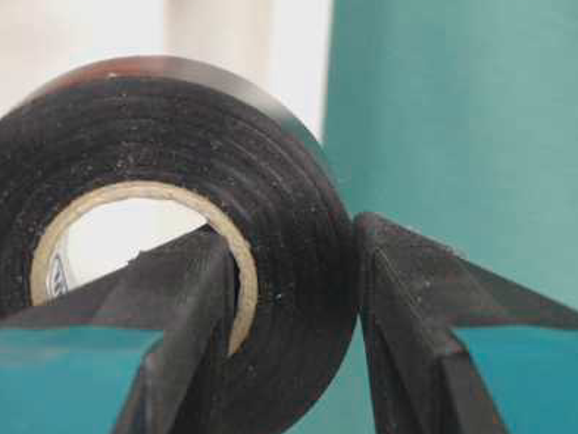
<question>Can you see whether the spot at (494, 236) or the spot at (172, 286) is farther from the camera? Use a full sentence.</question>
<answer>Between the spot at (172, 286) and the spot at (494, 236), the one that lies farther from the camera is the spot at (494, 236).</answer>
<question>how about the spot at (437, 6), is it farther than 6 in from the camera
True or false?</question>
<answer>True.</answer>
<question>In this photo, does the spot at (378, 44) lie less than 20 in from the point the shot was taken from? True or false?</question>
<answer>True.</answer>
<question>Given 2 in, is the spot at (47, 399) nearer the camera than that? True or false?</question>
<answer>False.</answer>
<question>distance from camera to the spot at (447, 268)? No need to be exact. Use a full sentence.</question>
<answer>The distance from the camera to the spot at (447, 268) comes out to 5 in.</answer>
